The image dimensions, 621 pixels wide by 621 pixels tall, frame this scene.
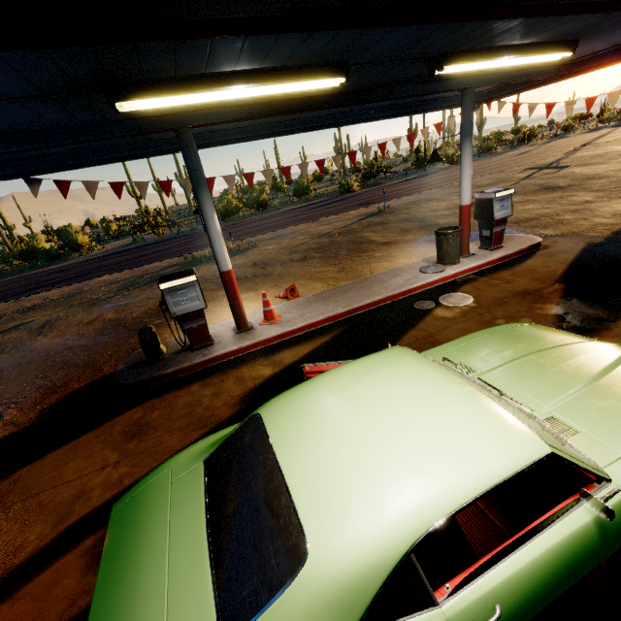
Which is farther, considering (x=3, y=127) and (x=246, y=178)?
(x=246, y=178)

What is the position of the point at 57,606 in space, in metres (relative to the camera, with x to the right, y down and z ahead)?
(-2.25, 2.64, 2.76)

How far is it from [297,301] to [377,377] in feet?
17.6

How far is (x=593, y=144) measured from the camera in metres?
25.0

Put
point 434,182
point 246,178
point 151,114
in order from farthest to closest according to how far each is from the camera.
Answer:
point 434,182 → point 246,178 → point 151,114

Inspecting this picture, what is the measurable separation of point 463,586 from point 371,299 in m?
5.73

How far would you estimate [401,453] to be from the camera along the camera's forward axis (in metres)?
1.85

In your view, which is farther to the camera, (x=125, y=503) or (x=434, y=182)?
(x=434, y=182)

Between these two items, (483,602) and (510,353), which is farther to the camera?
(510,353)

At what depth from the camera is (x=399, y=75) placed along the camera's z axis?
18.0ft

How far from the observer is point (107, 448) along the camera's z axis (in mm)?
4480

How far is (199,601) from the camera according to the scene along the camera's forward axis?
1694 mm

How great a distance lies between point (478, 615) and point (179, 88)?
5163mm

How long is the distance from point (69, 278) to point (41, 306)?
4239 mm

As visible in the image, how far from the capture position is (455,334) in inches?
218

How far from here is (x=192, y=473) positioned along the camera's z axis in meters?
2.47

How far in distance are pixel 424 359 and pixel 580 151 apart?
30.5 m

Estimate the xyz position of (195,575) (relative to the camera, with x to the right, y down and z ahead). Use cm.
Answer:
(-67, 155, 181)

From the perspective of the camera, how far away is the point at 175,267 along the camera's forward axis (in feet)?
45.5

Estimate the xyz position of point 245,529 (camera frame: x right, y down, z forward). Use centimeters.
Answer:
(-38, 128, 182)

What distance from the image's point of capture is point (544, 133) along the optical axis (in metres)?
50.4

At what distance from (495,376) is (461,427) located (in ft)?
4.21

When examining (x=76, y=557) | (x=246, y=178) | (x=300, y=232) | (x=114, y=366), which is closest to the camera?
(x=76, y=557)
